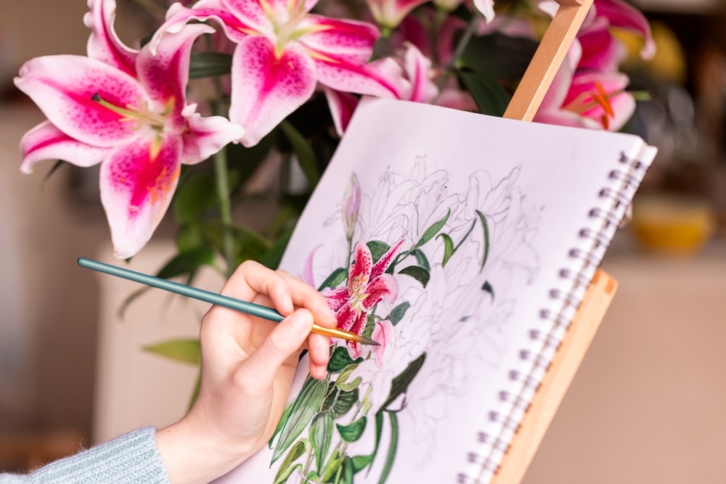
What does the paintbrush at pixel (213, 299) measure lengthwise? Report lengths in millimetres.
174
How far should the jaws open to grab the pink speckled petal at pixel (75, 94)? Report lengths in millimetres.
49
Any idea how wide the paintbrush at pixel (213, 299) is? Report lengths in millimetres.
6
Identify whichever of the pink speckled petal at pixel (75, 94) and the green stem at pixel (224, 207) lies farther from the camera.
green stem
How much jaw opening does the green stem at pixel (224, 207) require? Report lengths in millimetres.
8
